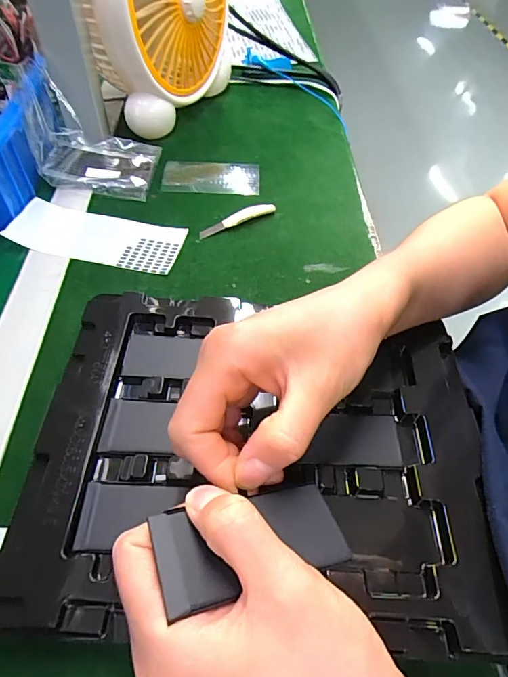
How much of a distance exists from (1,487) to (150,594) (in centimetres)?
17.6

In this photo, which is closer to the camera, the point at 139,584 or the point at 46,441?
the point at 139,584

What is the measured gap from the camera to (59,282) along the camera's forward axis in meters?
0.38

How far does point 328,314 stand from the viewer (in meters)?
0.20

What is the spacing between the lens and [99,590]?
21.4cm

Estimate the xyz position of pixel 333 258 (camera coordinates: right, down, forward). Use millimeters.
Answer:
(77, -77, 415)

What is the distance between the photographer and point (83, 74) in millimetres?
453

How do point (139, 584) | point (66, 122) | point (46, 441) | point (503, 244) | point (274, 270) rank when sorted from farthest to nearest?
1. point (66, 122)
2. point (274, 270)
3. point (503, 244)
4. point (46, 441)
5. point (139, 584)

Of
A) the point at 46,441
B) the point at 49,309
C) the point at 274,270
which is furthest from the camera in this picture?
the point at 274,270

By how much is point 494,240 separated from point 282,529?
0.27 meters

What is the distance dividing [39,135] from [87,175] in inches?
2.15

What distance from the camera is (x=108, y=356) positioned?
29.5cm

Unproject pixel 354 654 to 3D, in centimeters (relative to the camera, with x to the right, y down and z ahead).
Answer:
(3.3, 10.2, 13.8)

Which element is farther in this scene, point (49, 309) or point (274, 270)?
point (274, 270)

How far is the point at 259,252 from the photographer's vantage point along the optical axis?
1.359 feet

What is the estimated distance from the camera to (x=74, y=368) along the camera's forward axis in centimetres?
29.6

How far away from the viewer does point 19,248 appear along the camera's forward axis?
39.9 cm

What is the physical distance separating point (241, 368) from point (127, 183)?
1.173ft

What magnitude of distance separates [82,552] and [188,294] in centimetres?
21.9

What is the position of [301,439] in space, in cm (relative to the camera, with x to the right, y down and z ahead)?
(2.0, 4.2, 17.7)

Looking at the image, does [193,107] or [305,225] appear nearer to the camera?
[305,225]

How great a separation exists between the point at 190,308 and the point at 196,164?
26.1 cm

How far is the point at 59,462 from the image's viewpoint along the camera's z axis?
252 millimetres
